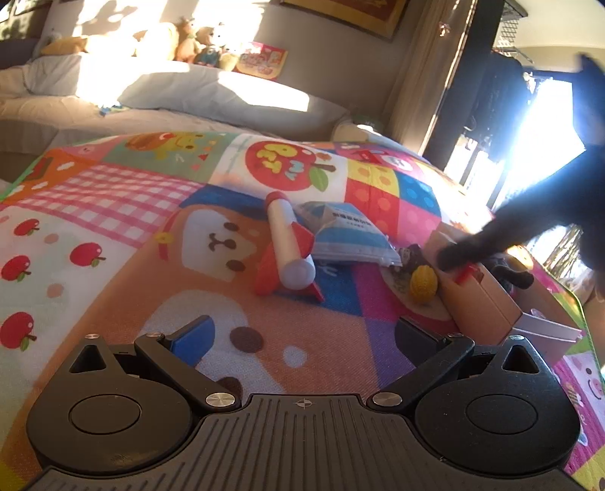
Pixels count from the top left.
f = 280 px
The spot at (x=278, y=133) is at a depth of 1.28 m.
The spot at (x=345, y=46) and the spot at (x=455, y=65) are 0.66 m apart.
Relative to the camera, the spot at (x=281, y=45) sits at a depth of 1.27 m.
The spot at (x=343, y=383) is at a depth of 0.17 m.
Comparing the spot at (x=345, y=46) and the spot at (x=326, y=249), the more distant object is the spot at (x=345, y=46).
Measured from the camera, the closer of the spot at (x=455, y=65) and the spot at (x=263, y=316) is the spot at (x=263, y=316).
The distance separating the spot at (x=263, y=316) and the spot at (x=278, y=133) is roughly 1.25 m.
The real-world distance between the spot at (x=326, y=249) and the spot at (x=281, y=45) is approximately 1.52 m.
